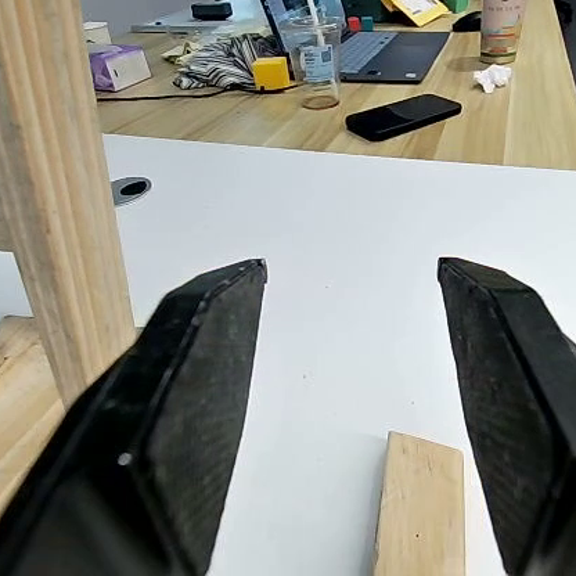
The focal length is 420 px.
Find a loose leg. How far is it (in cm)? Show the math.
Position in the image: (420, 521)
Endpoints: (381, 503), (464, 503)
Apparent size = 464 - 381 = 83 px
True size ≈ 3.5 cm
Depth = focal length × true size / apparent size = 420 × 3.5 / 83 = 17.7 cm
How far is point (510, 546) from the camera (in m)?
0.066
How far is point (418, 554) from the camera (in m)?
0.161
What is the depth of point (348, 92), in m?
0.717
